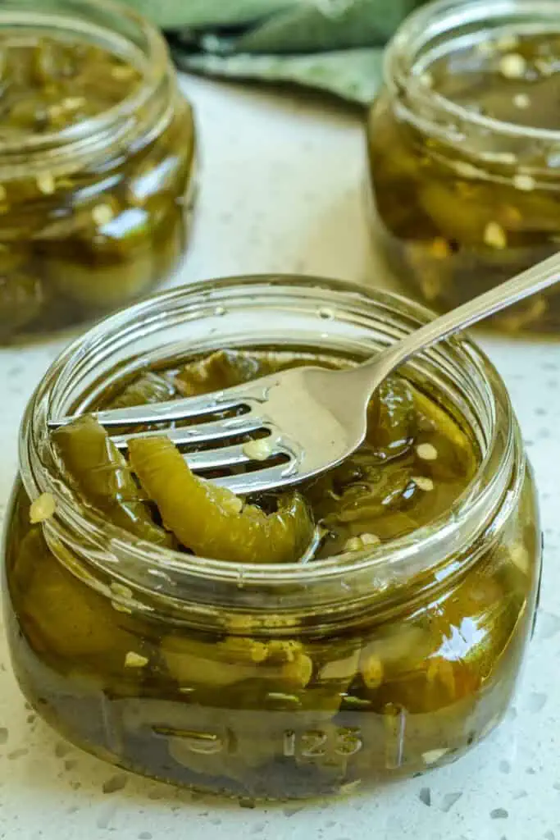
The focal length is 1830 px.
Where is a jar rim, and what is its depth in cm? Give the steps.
Location: (257, 577)
Opposite edges: (20, 443), (520, 449)
Size in the image = √((520 - 20)² + (449 - 443)²) = 500 px
Physical size ≈ 8.2 cm
Depth = focal length × physical size / size in the image = 1830 × 8.2 / 500 = 30.0 cm
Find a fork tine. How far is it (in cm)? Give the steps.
Location: (163, 410)
Opposite edges: (48, 425), (247, 399)
Size in the image = √((247 - 48)² + (425 - 399)²) = 201 px
Physical size ≈ 3.5 cm
Depth = focal length × physical size / size in the image = 1830 × 3.5 / 201 = 31.9 cm
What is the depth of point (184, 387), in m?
0.339
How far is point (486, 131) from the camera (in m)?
0.399
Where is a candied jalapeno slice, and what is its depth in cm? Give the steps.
Location: (217, 510)
Opposite edges: (130, 463), (302, 554)
Size in the image = √((302 - 130)² + (554 - 463)²) = 195 px
Physical size ≈ 3.1 cm
Depth = focal length × physical size / size in the image = 1830 × 3.1 / 195 = 29.1 cm
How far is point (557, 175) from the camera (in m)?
0.395
